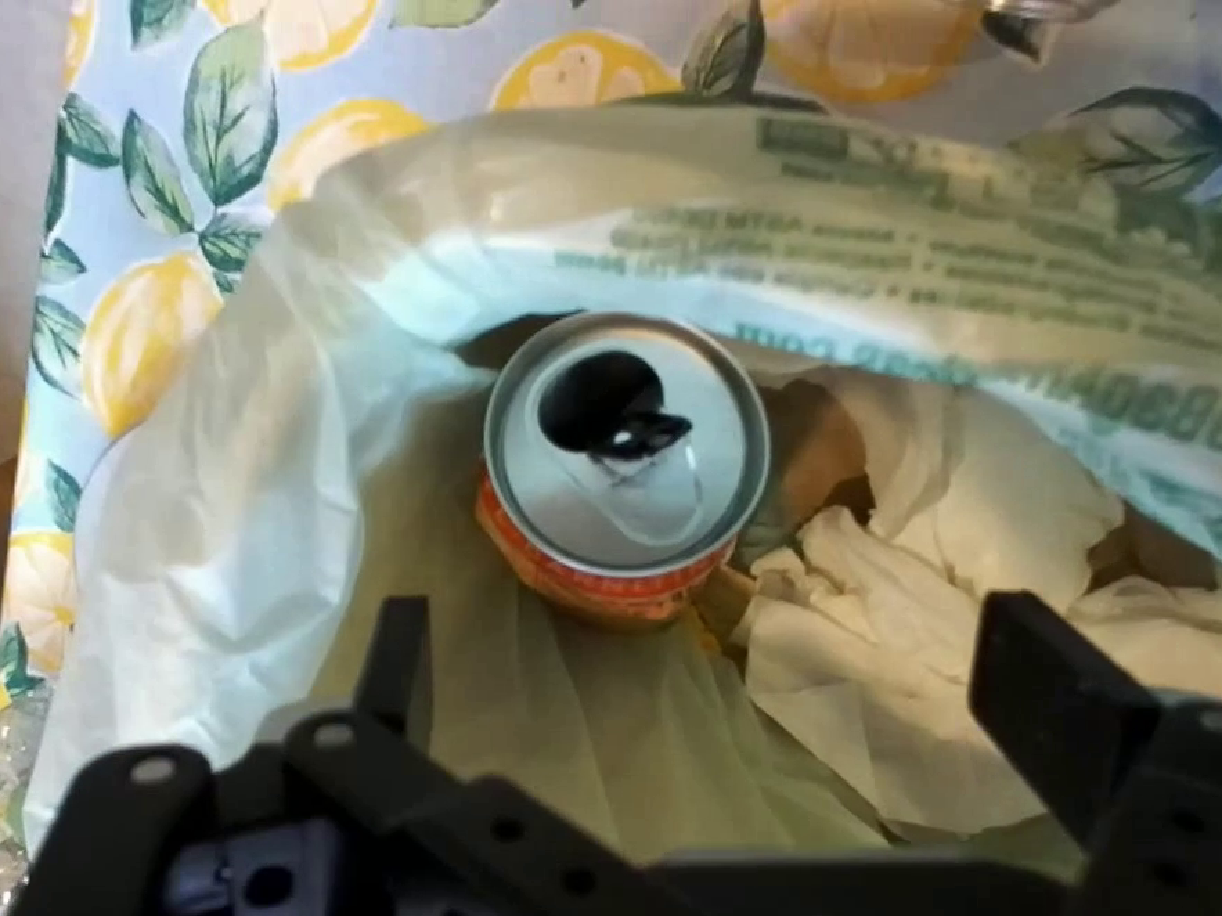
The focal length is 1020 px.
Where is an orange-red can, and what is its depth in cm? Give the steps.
Location: (627, 464)
Opposite edges: (485, 420), (756, 510)
Apparent size = √((756 − 485)² + (510 − 420)²) = 286 px
Physical size ≈ 5.0 cm
Depth = focal length × physical size / apparent size = 1020 × 5.0 / 286 = 17.8 cm
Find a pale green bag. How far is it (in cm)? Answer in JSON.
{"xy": [208, 500], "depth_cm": 14.5}
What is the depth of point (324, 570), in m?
0.155
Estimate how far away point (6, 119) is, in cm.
117.9
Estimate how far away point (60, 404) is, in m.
0.406
